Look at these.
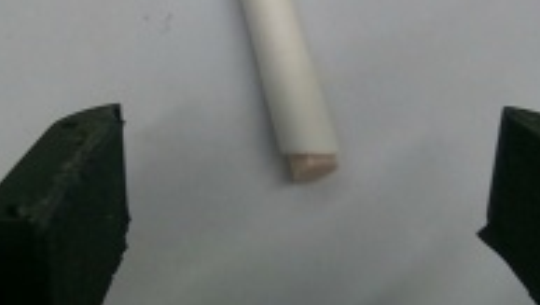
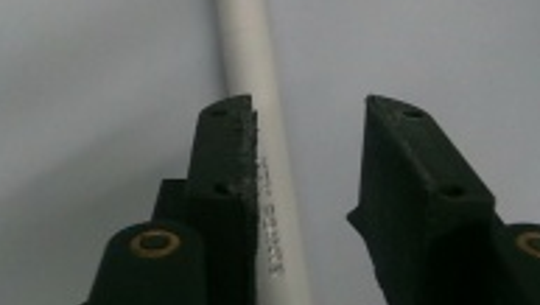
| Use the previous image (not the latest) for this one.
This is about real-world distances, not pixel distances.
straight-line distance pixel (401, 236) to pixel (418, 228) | 4 millimeters |
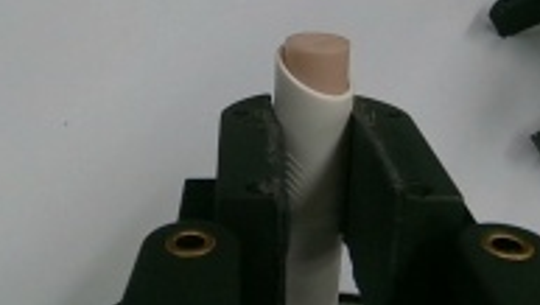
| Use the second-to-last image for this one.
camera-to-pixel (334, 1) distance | 173 millimeters |
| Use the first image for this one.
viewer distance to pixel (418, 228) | 140 millimeters |
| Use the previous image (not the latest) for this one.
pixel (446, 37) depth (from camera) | 174 millimeters |
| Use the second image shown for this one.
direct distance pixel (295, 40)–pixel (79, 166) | 68 millimeters |
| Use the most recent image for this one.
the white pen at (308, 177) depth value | 106 millimeters |
